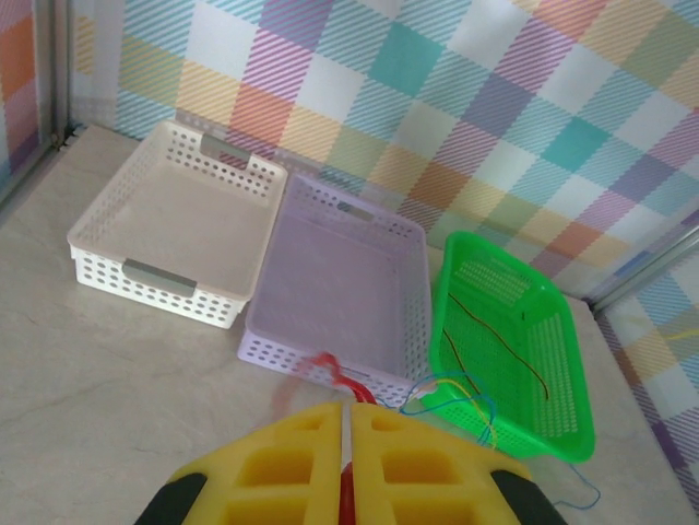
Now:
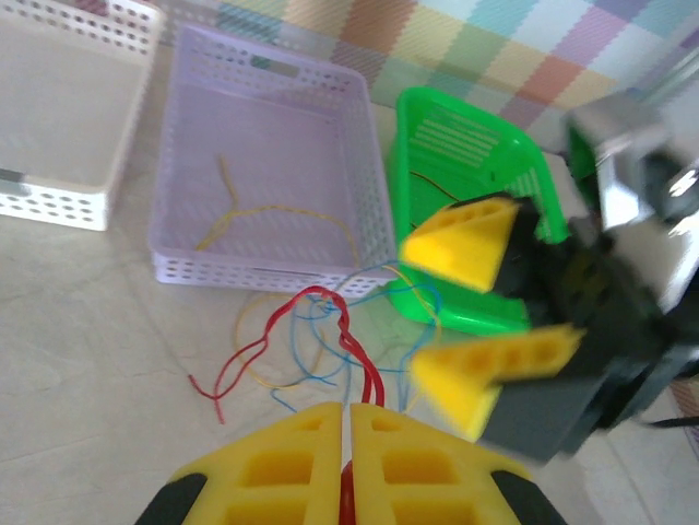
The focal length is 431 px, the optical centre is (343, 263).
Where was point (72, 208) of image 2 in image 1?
[215, 309]
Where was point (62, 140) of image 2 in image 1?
[203, 256]
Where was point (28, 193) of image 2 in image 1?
[192, 295]
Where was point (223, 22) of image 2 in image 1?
[322, 177]
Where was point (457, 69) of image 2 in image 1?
[498, 225]
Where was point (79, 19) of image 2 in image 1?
[224, 170]
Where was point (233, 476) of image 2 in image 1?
on the gripper
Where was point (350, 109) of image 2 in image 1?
[413, 250]
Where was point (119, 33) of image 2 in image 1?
[249, 181]
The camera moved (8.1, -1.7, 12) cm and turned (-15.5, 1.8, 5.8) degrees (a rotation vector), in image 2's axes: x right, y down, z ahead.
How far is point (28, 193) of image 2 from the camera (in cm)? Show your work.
Same point in image 1: (192, 295)
Lens distortion: small
With the camera's turn undone = (192, 295) rotated by (15.5, -1.8, -5.8) degrees = (173, 194)
Disparity in x = 173 - 28 = 145 px
Pixels from centre = 173 - 343 = -170 px
Depth = (focal length × move right - pixels from centre × move ahead) / disparity = (431 × 8.1 - (-170) × 12) / 145 = (3491.1 - (-2040)) / 145 = 5531.1 / 145 = 38.1 cm
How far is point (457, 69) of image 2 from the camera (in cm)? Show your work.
Same point in image 1: (498, 225)
Lens distortion: small
With the camera's turn undone = (498, 225) rotated by (15.5, -1.8, -5.8) degrees = (482, 87)
Disparity in x = 482 - 457 = 25 px
Pixels from centre = 482 - 343 = 139 px
Depth = (focal length × move right - pixels from centre × move ahead) / disparity = (431 × 8.1 - 139 × 12) / 25 = (3491.1 - 1668) / 25 = 1823.1 / 25 = 72.9 cm
